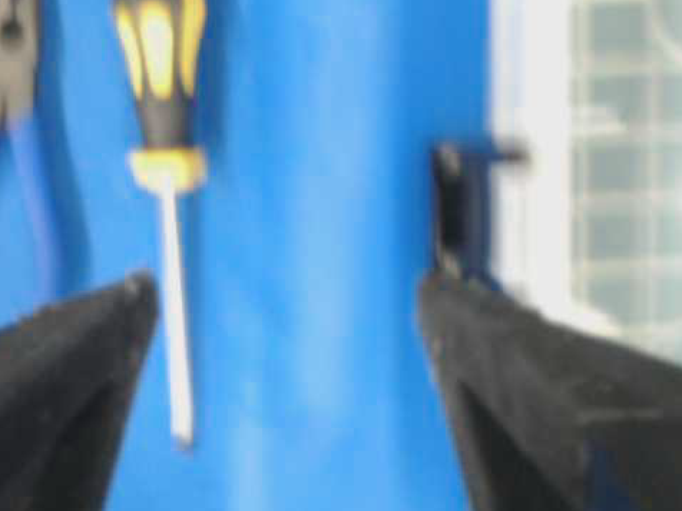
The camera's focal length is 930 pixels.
[request] Camera-to-screwdriver at (161,116) range? Reply in plain English.
[reply] About 281mm.
[request] camera to pixel (403,311) distance pls
Reply in plain English.
[reply] Its depth is about 318mm.
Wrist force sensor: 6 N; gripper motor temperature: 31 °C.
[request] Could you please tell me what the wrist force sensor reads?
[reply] The wrist force sensor reads 6 N.
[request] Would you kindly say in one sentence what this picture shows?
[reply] It shows a blurry view between two dark gripper fingers of a screwdriver and other items on a blue surface.
[request] Pixel (63,455) closer than pixel (214,2)? (Y/N)
[reply] Y
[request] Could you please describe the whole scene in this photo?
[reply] A yellow and black screwdriver lies on a bright blue surface, with part of a blue-handled tool to its left. On the right are a small dark object and a pale item with a grid of compartments. Two dark gripper fingers reach in from the lower corners, and the picture is rather blurry.
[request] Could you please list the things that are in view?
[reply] Screwdriver, part of a blue-handled tool, dark object, pale gridded item, blue surface, gripper fingers.
